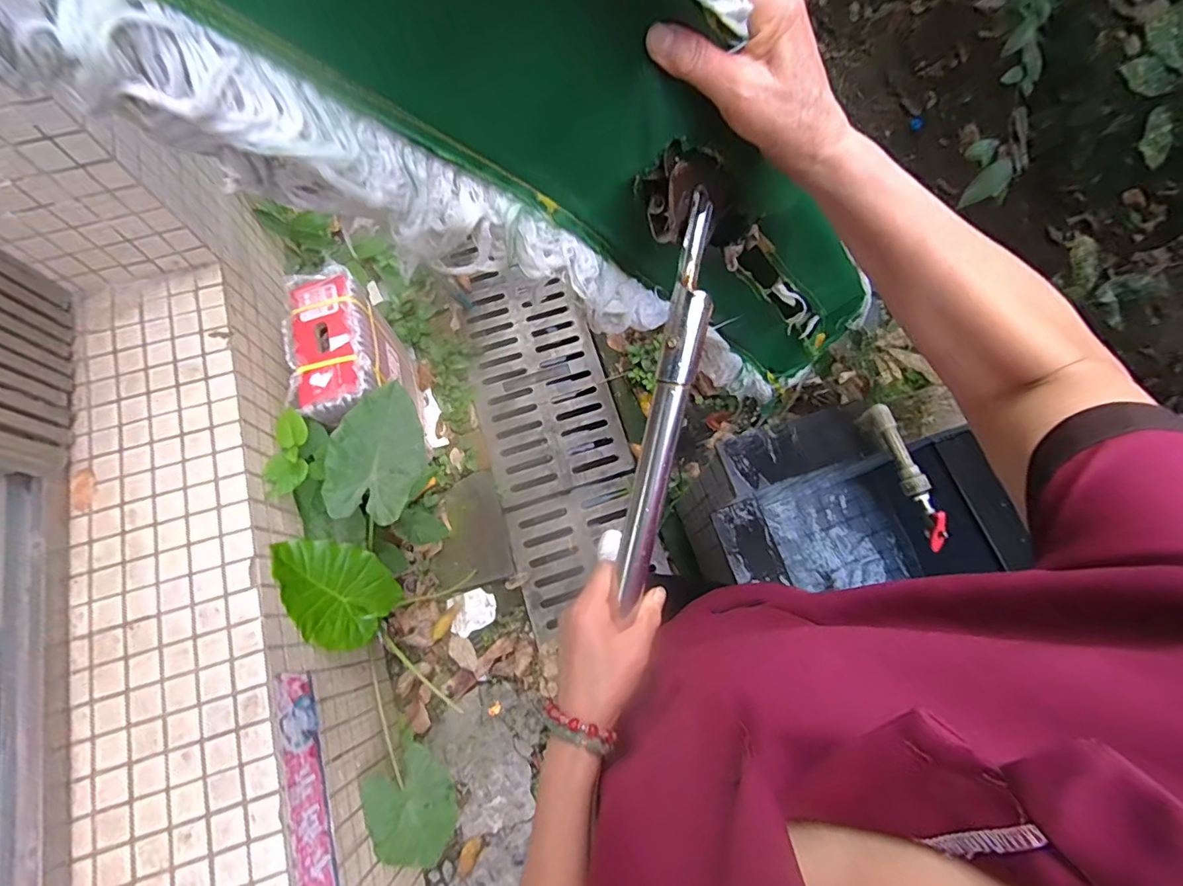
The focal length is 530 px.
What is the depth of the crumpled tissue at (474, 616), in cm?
132.2
